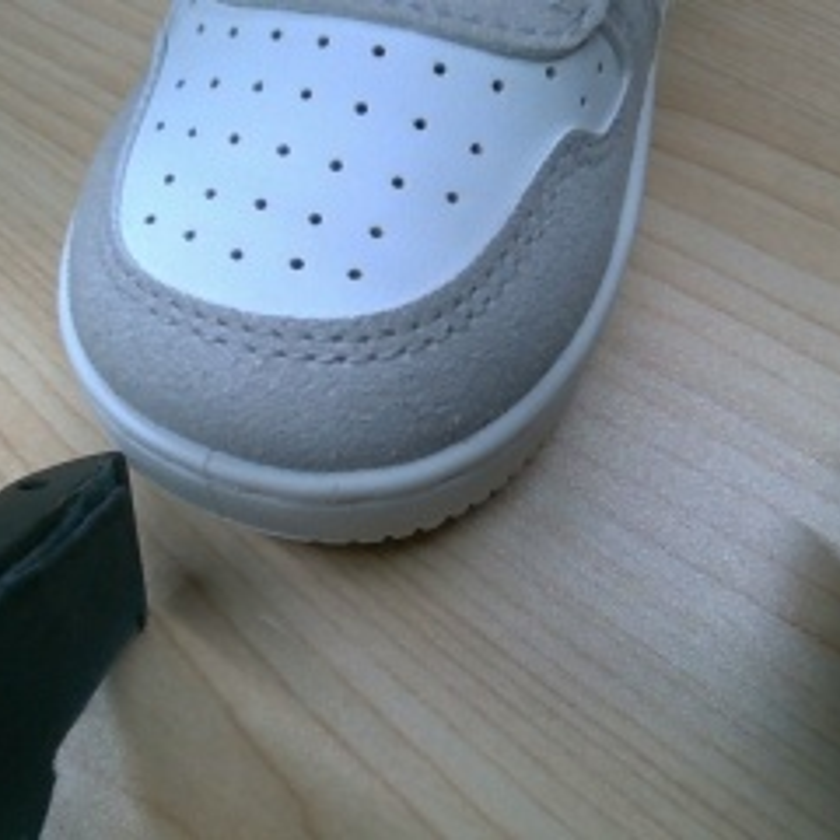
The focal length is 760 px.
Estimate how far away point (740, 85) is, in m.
0.146
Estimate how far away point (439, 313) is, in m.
0.085
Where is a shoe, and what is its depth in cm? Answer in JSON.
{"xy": [355, 225], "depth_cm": 8.4}
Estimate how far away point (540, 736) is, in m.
0.096
